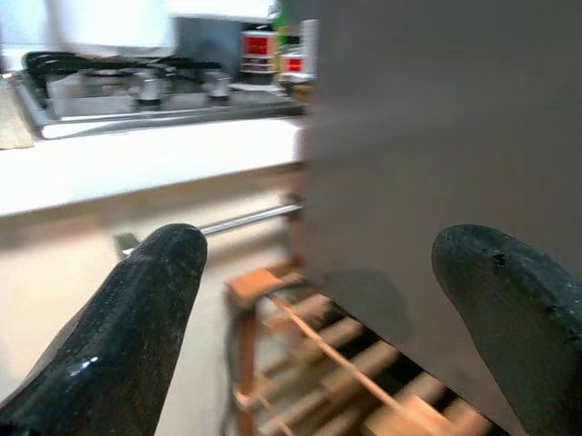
please estimate depth for the spot at x=246, y=274
~42.2 cm.

Is the spot at x=24, y=246 nearer the camera than the spot at x=529, y=371 is?
No.

Is the spot at x=248, y=318 more remote from the camera than the spot at x=103, y=220?
Yes.

What's the length of the vector from the spot at x=133, y=225 to the spot at x=103, y=220?
~2.6 cm.

the depth at the spot at x=133, y=225?
~33.4 cm.

Camera distance of the spot at x=185, y=207?
~35.5 cm.

